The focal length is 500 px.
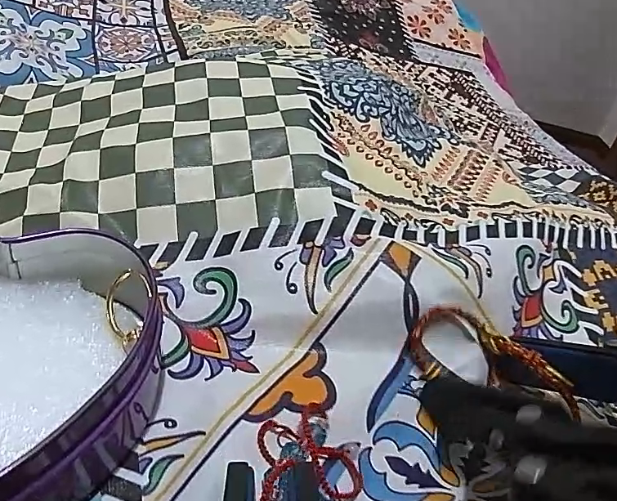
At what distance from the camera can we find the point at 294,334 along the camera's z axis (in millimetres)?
167

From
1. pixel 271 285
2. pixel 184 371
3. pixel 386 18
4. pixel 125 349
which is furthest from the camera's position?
pixel 386 18

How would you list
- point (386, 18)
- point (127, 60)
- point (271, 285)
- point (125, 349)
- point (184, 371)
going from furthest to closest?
point (386, 18)
point (127, 60)
point (271, 285)
point (184, 371)
point (125, 349)

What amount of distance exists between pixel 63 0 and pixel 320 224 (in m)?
0.437

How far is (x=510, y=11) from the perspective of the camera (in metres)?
1.552

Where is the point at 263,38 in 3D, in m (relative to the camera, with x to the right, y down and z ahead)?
(-0.041, -0.219, 0.479)

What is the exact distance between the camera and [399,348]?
0.169 meters

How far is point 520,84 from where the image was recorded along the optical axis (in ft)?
5.940

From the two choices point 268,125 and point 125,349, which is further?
point 268,125

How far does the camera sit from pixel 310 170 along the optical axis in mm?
192

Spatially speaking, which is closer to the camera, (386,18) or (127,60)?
(127,60)

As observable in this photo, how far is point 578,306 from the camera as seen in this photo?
0.206 metres

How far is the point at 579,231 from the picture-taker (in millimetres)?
229

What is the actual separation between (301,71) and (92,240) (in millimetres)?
144

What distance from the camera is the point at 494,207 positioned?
0.221 m

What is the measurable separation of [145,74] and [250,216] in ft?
0.342

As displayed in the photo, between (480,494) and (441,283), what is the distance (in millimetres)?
75

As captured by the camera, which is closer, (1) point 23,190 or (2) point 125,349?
(2) point 125,349

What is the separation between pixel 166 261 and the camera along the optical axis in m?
0.175

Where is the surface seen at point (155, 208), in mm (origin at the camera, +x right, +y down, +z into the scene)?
(-56, -17, 182)

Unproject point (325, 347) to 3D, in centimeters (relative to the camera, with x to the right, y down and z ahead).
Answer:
(0.6, 3.2, 16.6)

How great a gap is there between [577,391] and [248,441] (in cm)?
11.5

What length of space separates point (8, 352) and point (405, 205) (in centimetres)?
15.6
